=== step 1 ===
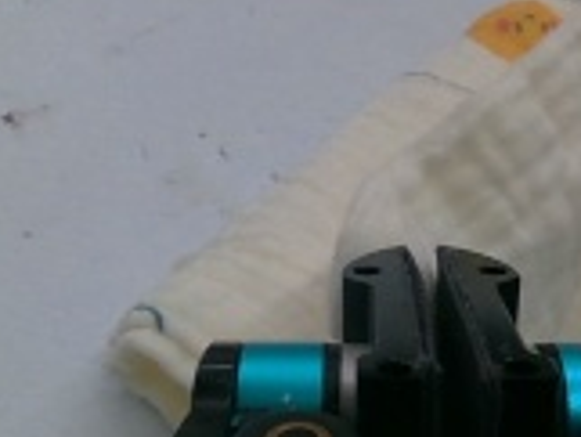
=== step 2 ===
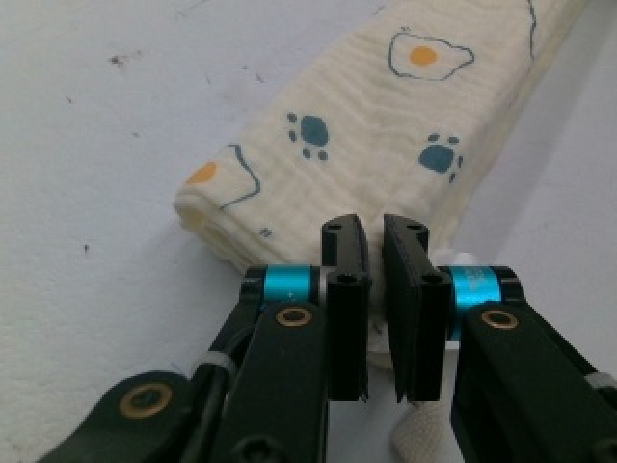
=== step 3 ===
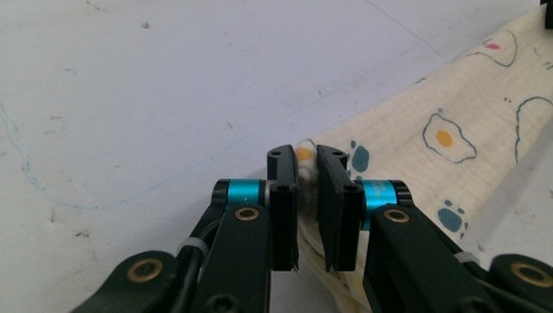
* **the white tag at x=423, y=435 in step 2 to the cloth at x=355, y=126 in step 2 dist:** 0.09m
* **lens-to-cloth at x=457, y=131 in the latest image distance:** 0.16m
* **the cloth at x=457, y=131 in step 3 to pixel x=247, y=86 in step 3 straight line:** 0.13m
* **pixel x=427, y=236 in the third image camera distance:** 0.06m
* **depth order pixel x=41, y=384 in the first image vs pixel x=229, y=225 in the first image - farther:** pixel x=229, y=225 in the first image
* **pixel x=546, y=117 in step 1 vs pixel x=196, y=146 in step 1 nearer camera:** pixel x=546, y=117 in step 1
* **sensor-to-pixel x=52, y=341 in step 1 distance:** 0.17m
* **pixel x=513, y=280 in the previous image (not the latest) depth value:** 0.08m
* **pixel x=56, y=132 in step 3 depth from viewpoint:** 0.14m
